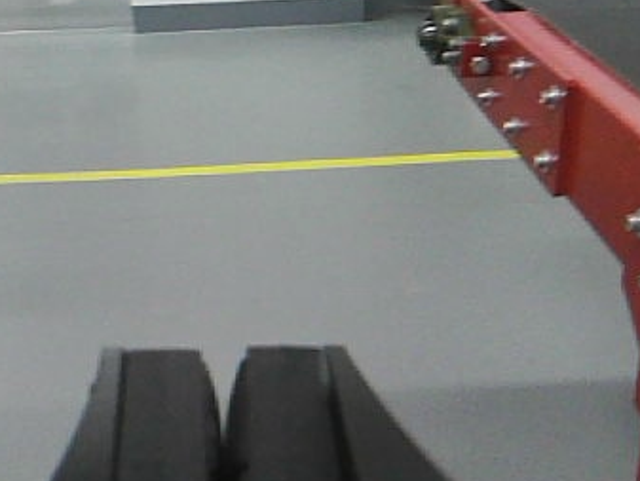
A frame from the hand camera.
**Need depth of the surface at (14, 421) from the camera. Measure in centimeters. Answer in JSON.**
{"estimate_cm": 155.7}

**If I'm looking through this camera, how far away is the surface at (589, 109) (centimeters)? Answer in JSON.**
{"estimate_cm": 76.4}

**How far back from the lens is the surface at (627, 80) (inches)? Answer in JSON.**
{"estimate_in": 30.9}

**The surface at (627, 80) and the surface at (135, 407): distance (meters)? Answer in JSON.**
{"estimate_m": 0.738}

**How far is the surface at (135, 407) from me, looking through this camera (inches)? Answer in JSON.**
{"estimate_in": 4.6}

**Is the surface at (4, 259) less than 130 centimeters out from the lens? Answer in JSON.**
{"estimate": false}

